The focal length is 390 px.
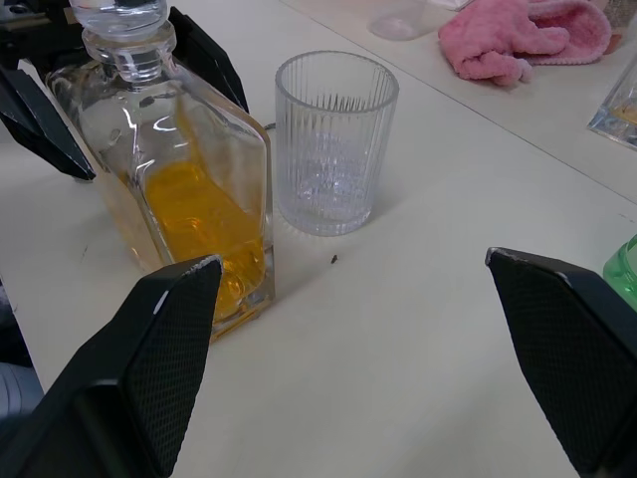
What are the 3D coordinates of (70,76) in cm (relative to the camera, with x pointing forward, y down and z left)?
(15.7, -6.4, 10.2)

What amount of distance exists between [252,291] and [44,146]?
108 mm

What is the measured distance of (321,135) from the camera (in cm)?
20.7

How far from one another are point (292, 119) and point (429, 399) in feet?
0.53

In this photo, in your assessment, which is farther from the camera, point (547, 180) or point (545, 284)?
point (547, 180)

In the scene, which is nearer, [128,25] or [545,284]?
[545,284]

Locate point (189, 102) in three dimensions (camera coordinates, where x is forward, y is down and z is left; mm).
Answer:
(149, -51, 50)

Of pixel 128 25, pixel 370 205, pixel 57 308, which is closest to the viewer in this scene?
pixel 128 25

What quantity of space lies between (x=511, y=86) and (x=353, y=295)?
1.067ft

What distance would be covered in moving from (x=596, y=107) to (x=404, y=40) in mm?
222

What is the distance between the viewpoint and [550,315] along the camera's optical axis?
0.249ft

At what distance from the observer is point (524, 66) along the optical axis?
1.351ft

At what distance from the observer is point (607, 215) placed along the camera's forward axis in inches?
11.55

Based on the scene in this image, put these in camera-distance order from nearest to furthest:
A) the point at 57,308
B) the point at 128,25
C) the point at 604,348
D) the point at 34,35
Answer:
the point at 604,348 → the point at 128,25 → the point at 34,35 → the point at 57,308

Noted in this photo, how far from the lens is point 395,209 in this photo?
0.28 metres

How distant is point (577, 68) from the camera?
0.46m

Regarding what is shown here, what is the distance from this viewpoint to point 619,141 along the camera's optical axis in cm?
35.7

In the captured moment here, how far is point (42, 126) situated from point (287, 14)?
1.397 ft

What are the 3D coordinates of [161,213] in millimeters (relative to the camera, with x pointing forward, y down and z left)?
(149, -8, 61)

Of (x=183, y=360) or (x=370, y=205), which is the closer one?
(x=183, y=360)

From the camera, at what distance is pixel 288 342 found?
20.9cm

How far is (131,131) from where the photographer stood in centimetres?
14.4

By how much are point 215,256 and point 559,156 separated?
0.34m
